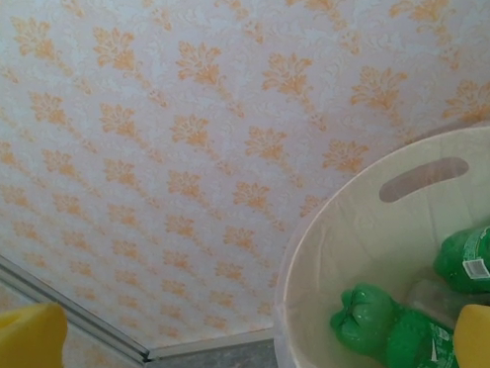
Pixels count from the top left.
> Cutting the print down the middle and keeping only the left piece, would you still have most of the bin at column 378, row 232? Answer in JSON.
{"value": "no"}
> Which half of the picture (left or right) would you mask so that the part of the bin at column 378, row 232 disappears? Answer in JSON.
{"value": "right"}
